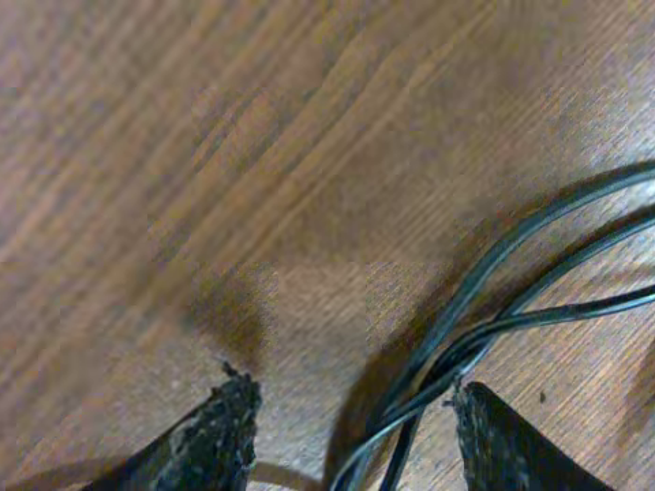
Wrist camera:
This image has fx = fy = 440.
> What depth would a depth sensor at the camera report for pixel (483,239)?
105 mm
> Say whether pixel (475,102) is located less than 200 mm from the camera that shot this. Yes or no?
yes
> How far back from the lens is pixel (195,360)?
111 mm
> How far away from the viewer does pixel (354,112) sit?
103 mm
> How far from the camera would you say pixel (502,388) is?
109 mm
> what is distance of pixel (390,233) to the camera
106 mm
